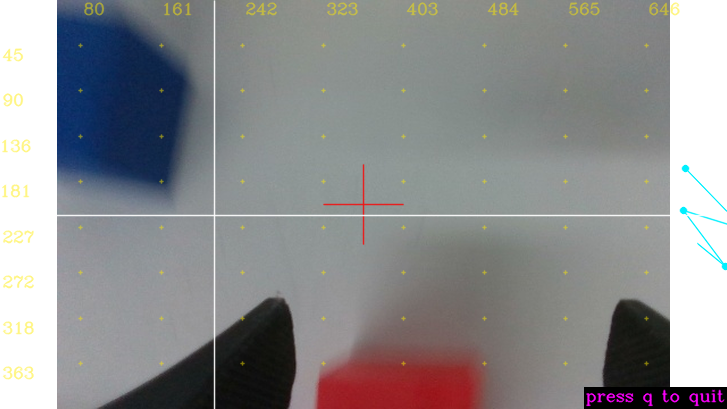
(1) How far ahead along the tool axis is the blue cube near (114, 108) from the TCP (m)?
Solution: 0.067
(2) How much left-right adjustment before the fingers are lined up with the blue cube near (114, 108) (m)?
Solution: left 0.106
